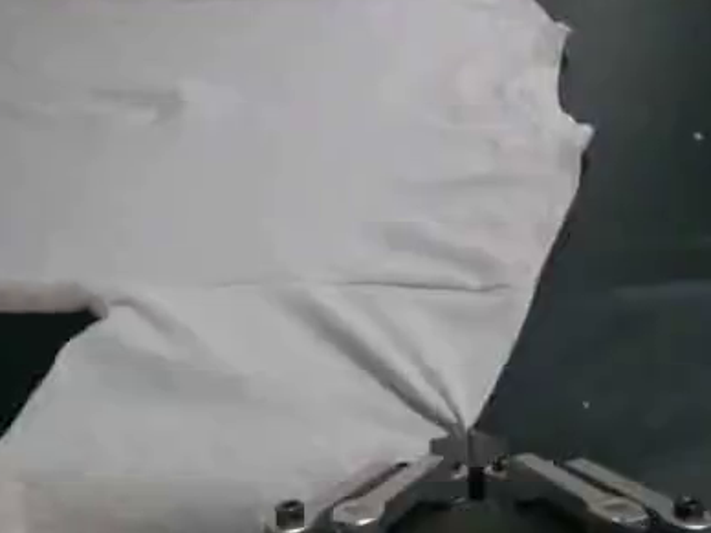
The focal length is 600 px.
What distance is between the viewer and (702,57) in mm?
441

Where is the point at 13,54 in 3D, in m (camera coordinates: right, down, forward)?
(-0.292, -0.183, 0.570)

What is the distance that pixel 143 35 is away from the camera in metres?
0.568

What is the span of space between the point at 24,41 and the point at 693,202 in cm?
57.8

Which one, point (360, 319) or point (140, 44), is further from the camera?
point (140, 44)

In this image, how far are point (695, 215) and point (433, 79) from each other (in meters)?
0.219

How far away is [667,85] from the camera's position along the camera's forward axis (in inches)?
16.43

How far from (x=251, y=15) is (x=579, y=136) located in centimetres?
34.5

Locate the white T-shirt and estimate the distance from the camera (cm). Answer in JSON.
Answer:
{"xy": [273, 211], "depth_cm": 35.5}

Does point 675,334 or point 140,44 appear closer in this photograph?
point 675,334

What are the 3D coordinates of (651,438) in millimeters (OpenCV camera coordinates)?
(116, 67, 217)

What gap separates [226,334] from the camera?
284mm

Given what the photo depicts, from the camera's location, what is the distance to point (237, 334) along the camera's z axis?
284mm

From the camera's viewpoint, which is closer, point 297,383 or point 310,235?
point 297,383

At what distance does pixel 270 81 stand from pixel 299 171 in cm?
12.7

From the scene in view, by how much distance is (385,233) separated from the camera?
0.324 meters

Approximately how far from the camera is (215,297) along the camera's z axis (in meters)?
0.304

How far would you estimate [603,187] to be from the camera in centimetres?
33.8
